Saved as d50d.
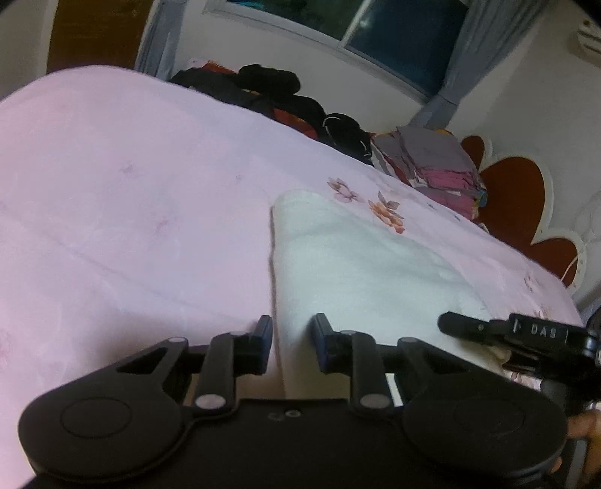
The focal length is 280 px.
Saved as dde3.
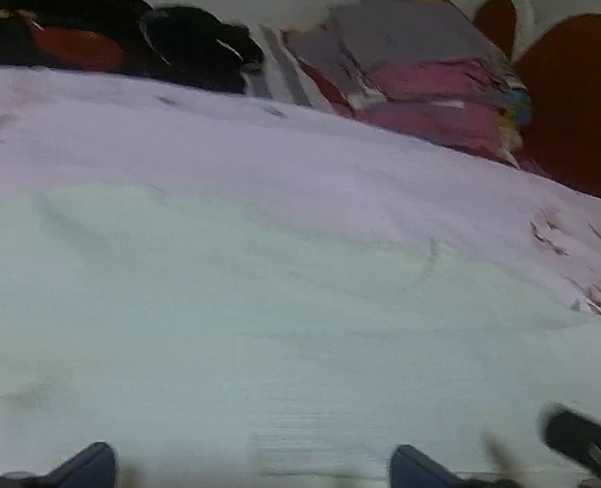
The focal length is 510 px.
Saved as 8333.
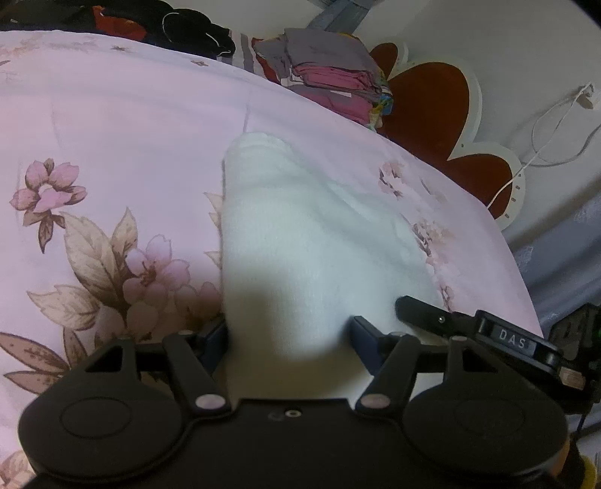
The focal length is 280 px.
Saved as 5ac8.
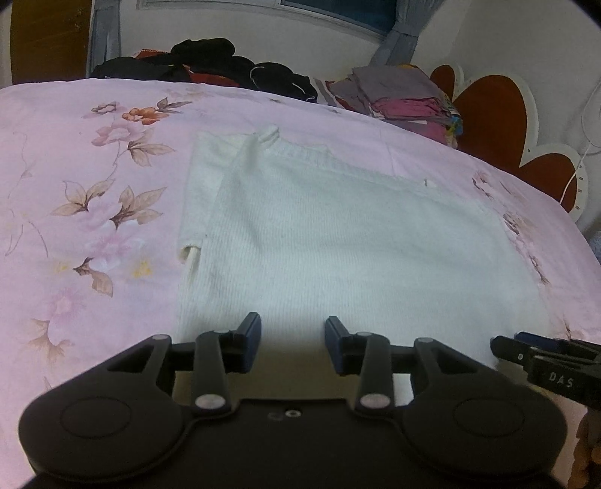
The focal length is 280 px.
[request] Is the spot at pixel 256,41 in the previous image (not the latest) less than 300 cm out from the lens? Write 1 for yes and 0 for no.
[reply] 1
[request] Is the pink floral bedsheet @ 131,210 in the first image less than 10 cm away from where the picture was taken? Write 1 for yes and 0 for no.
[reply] 0
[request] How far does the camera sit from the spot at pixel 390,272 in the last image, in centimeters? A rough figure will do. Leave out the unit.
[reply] 22
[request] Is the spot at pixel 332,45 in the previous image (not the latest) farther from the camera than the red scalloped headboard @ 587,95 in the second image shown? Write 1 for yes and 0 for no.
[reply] 0
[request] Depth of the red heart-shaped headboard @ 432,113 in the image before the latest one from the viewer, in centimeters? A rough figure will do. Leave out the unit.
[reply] 109
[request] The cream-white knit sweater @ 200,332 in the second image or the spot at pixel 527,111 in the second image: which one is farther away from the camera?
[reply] spot at pixel 527,111 in the second image
